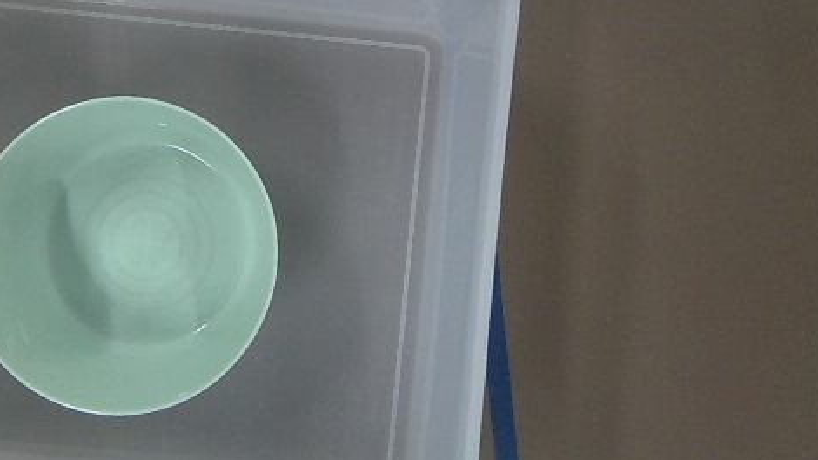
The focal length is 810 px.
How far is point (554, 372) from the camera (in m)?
0.349
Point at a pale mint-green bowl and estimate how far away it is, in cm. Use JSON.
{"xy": [122, 255], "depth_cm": 35.3}
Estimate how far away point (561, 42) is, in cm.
36.0
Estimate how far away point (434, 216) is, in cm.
35.3
